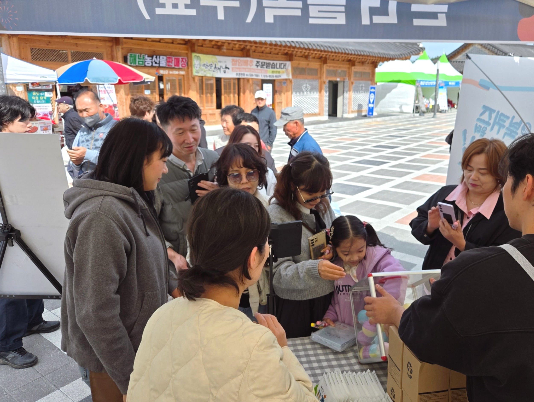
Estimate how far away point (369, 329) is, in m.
1.696
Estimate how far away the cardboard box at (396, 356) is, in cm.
142.3
